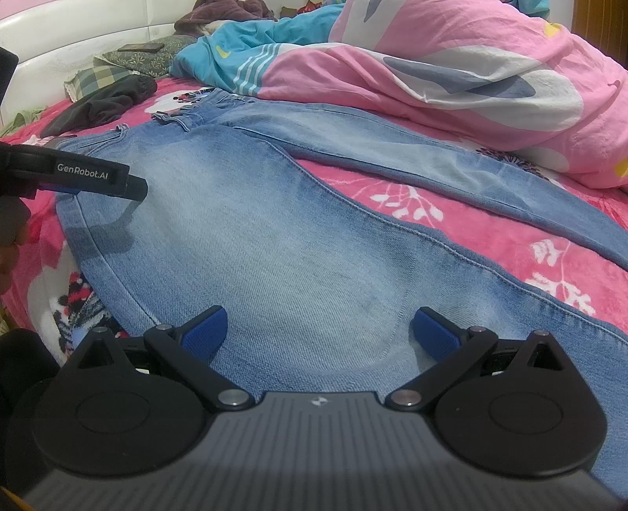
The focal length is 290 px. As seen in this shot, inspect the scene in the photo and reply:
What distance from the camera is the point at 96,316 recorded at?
0.138 meters

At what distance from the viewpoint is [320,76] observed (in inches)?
17.26

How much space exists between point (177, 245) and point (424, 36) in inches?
16.98

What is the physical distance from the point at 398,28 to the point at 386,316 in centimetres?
44.1

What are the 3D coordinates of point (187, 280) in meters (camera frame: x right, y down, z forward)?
(-0.079, 0.017, 0.163)

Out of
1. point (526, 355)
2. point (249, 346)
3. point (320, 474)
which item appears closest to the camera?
point (320, 474)

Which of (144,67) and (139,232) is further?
(144,67)

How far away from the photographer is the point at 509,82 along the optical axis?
0.295 metres

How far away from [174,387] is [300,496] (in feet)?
0.130

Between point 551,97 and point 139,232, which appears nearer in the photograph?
point 139,232

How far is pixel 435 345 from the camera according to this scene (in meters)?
0.116

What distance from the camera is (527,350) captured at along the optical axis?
0.071 m

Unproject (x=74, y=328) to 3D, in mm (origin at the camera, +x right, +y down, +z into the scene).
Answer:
(-149, 46, 127)

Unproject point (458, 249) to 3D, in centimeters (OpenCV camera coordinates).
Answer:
(9.1, -0.2, 17.9)

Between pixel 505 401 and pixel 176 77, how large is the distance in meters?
0.949

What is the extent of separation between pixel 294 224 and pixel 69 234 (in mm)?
195

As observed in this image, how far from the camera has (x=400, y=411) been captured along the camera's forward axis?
57mm

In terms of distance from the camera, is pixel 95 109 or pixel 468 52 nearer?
pixel 468 52

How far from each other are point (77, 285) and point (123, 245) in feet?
0.153

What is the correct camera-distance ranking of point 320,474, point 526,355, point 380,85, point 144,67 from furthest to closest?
point 144,67 → point 380,85 → point 526,355 → point 320,474

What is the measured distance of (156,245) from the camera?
0.181 m

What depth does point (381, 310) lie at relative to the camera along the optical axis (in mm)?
157

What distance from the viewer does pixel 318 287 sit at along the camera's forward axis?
0.545 ft
